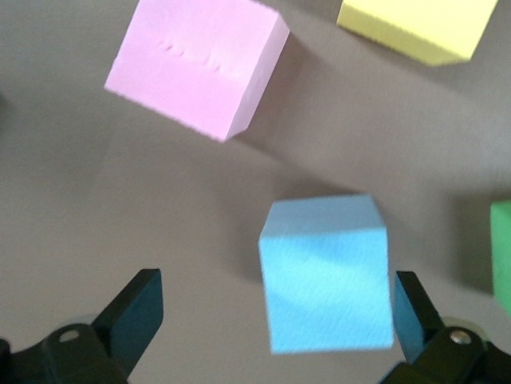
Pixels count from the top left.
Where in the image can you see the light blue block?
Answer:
327,273
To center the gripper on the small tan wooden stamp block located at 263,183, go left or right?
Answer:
I can't tell, because I don't see any small tan wooden stamp block.
